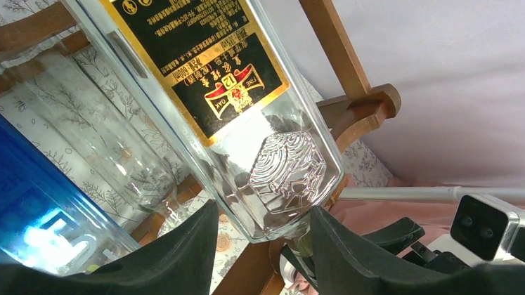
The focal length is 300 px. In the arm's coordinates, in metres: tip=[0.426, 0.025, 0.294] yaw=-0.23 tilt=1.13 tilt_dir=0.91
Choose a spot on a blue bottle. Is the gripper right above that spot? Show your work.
Blue bottle: pixel (65, 233)
Where the gripper would land: (264, 209)
Error right in the image ~ -0.068 m
Error up in the image ~ -0.018 m
Image right, in the arm's axes = (cos(yaw), sin(yaw)) = (cos(-0.23), sin(-0.23)) = (0.974, -0.228)
Image up, in the arm's axes = (-sin(yaw), cos(yaw)) = (0.228, 0.974)
Move = error right * image right + error up * image up = -0.068 * (0.974, -0.228) + (-0.018) * (0.228, 0.974) = (-0.070, -0.002) m
Target = tip + move = (0.426, 0.025) + (-0.070, -0.002) = (0.356, 0.023) m
Distance to move = sqrt((-0.070)**2 + (-0.002)**2) = 0.070 m
Lined up (within 0.02 m)? 0.070 >= 0.02, so no
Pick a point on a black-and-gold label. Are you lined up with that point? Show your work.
Black-and-gold label: pixel (198, 41)
Where the gripper would land: (264, 209)
Error right in the image ~ -0.047 m
Error up in the image ~ 0.063 m
Image right, in the arm's axes = (cos(yaw), sin(yaw)) = (cos(-0.23), sin(-0.23)) = (0.974, -0.228)
Image up, in the arm's axes = (-sin(yaw), cos(yaw)) = (0.228, 0.974)
Move = error right * image right + error up * image up = -0.047 * (0.974, -0.228) + 0.063 * (0.228, 0.974) = (-0.031, 0.072) m
Target = tip + move = (0.426, 0.025) + (-0.031, 0.072) = (0.395, 0.097) m
Distance to move = sqrt((-0.031)**2 + 0.072**2) = 0.078 m
Lined up (within 0.02 m)? 0.078 >= 0.02, so no
